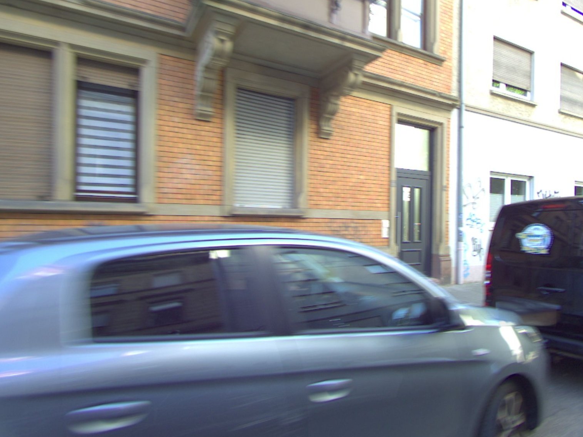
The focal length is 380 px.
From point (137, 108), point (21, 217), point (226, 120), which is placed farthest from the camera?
point (226, 120)

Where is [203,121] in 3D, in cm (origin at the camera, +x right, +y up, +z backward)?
(-133, 141, -584)

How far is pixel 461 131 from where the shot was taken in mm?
8492

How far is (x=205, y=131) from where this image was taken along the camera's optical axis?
581 centimetres

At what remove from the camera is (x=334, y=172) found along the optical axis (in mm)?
6875

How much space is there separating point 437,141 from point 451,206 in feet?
4.73

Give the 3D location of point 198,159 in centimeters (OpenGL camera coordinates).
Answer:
(-138, 85, -579)

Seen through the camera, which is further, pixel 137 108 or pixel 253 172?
pixel 253 172

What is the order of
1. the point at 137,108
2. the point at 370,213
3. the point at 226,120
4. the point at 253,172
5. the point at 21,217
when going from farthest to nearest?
1. the point at 370,213
2. the point at 253,172
3. the point at 226,120
4. the point at 137,108
5. the point at 21,217

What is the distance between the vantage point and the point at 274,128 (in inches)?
258

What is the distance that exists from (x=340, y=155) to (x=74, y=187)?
13.7 ft

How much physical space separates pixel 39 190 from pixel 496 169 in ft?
30.3

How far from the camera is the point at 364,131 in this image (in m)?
7.25

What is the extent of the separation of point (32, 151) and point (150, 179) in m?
1.40

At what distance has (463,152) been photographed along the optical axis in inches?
336

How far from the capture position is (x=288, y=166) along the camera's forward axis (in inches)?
262

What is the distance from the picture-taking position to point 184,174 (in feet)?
18.7

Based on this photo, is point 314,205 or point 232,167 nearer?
point 232,167

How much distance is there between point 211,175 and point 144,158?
3.12ft

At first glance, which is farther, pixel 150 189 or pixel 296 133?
pixel 296 133

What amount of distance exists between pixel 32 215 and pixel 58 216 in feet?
0.87

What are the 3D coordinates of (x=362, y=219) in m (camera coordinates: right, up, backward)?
(1.36, -0.01, -7.21)

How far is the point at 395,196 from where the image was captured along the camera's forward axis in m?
7.76
